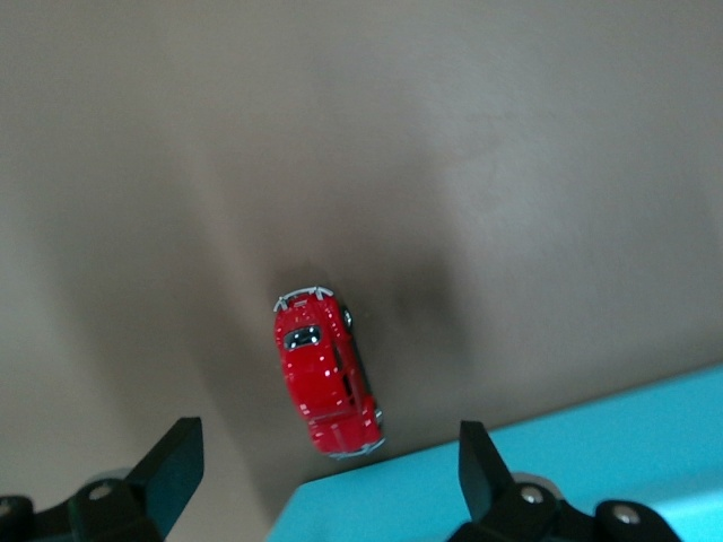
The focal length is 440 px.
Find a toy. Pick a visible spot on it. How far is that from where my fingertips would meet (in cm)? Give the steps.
Where the fingertips would meet: at (335, 431), depth ≈ 16.4 cm
Toy: at (324, 377), depth ≈ 24.4 cm
Ahead = object depth − fingertip depth = 24.4 − 16.4 = 8.0 cm
Right of the fingertips ≈ -1.1 cm
Down from the fingertips ≈ -0.1 cm
Distance = √(ahead² + right² + down²) = √(8.0² + (-1.1)² + (-0.1)²) = 8.1 cm
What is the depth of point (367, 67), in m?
0.249
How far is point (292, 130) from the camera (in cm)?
26.1
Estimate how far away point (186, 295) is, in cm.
29.2
